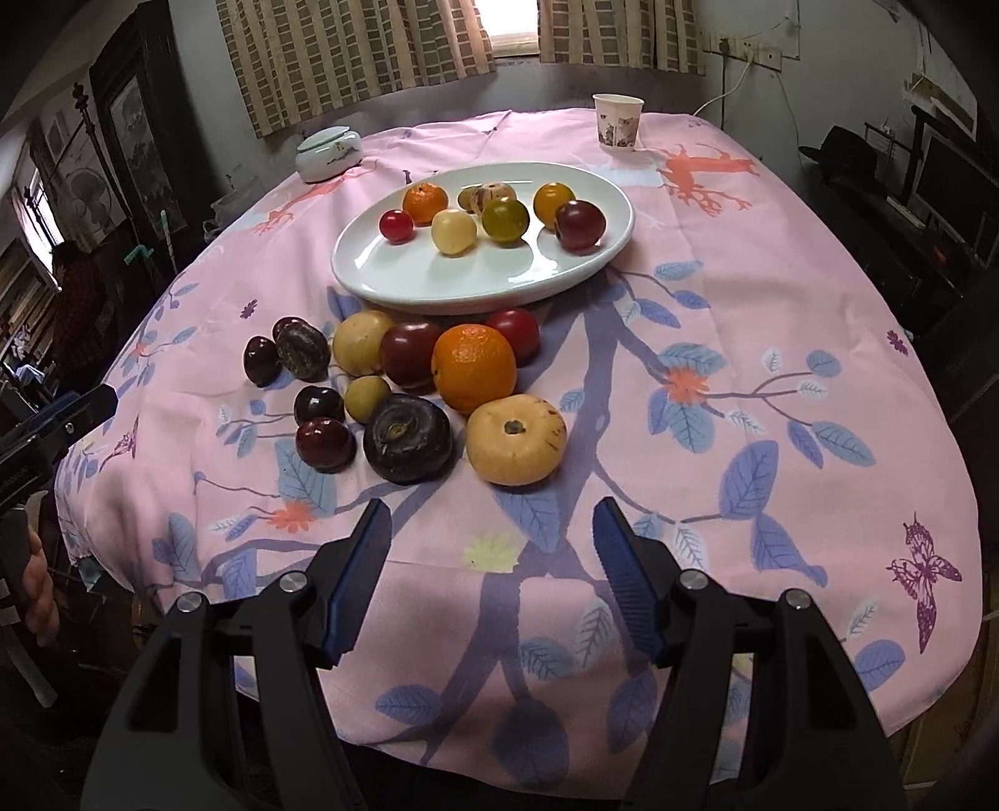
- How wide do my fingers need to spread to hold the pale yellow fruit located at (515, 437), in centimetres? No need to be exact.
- approx. 4 centimeters
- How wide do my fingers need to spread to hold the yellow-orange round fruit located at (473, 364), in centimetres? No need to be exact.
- approx. 4 centimeters
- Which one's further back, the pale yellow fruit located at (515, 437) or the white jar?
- the white jar
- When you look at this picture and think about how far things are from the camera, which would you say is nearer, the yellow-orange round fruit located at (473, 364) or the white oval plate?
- the yellow-orange round fruit
